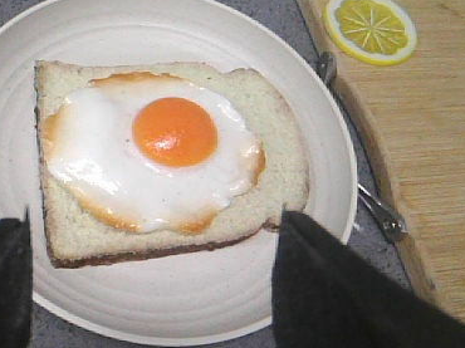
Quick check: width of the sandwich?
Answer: 0.135m
